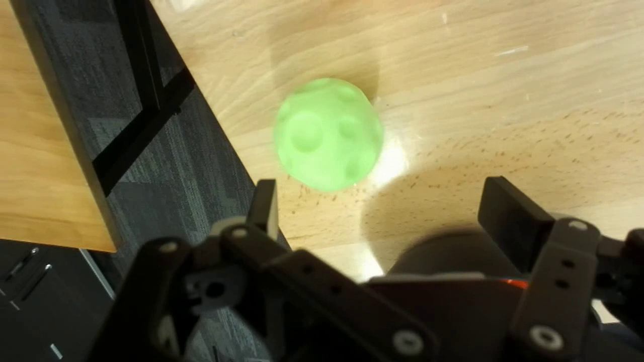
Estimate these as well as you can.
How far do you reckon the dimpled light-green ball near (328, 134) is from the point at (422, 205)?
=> 114 mm
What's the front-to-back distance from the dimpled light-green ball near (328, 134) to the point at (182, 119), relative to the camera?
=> 973 mm
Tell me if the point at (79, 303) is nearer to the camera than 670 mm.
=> No
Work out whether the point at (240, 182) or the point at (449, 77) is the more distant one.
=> The point at (240, 182)
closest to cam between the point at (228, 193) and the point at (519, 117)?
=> The point at (519, 117)
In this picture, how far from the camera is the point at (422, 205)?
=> 271 mm
